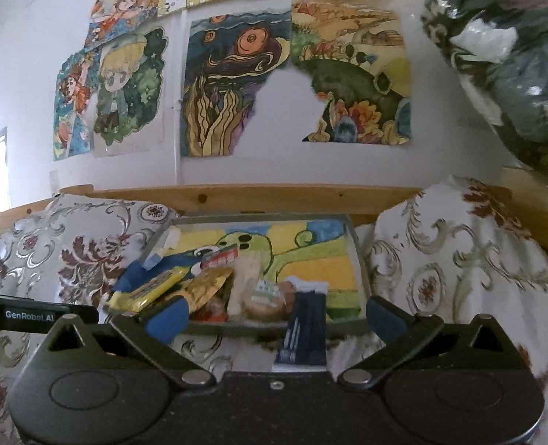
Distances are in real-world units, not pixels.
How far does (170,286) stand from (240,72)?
0.46 meters

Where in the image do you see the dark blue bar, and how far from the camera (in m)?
[305, 328], 0.245 m

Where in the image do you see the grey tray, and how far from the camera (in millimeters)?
[359,269], 360 millimeters

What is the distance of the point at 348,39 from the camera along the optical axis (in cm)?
47.8

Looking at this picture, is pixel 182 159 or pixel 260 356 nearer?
pixel 260 356

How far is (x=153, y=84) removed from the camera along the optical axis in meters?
0.57

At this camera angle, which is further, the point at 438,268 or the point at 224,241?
the point at 224,241

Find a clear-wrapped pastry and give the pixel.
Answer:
(267, 295)

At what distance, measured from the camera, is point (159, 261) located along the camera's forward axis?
43.2cm

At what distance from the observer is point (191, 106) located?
56.9 centimetres

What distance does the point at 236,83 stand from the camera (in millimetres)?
544

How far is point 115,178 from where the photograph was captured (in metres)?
0.65

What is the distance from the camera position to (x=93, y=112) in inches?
24.42

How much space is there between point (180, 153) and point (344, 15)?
1.625 feet

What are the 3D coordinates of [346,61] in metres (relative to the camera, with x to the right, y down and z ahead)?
(0.149, -0.338, 0.488)

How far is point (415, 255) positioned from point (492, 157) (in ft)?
1.27

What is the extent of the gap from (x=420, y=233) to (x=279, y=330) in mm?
233

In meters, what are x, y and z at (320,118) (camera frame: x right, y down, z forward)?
(0.096, -0.216, 0.533)

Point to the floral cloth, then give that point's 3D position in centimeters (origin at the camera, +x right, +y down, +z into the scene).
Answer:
(458, 273), at (20.0, 5.3, 24.5)

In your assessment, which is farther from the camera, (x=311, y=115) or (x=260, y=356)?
(x=311, y=115)

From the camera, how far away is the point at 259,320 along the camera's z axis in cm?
28.3
